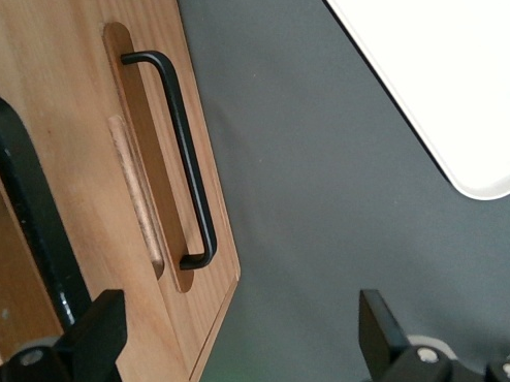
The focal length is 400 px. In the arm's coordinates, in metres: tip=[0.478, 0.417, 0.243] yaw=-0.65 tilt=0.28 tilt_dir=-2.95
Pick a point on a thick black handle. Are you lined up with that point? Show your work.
Thick black handle: pixel (17, 182)
Where the gripper would land: (303, 128)
Offset right in the image ≈ -0.069 m
Offset up in the image ≈ 0.053 m, ignoring height (the point only appears below the landing spot because of the viewpoint)
Image right, in the arm's axes = (cos(yaw), sin(yaw)) = (cos(-0.65), sin(-0.65)) = (0.796, -0.605)
Image up, in the arm's axes = (-sin(yaw), cos(yaw)) = (0.605, 0.796)
Move = offset right * image right + offset up * image up = -0.069 * (0.796, -0.605) + 0.053 * (0.605, 0.796) = (-0.023, 0.084) m
Target = tip + move = (0.478, 0.417) + (-0.023, 0.084) = (0.455, 0.501) m
Length of the move = sqrt((-0.023)^2 + 0.084^2) = 0.087 m
Lined up (within 0.02 m)? 0.087 >= 0.02, so no
